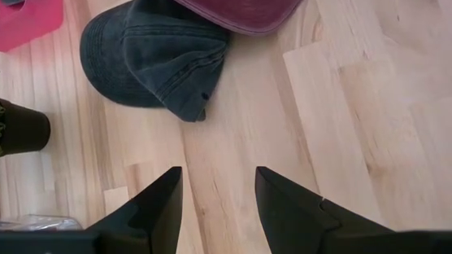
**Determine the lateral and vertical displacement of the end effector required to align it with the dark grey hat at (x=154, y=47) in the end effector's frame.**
0.058m left and 0.046m up.

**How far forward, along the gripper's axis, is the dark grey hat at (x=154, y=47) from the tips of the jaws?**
~0.209m.

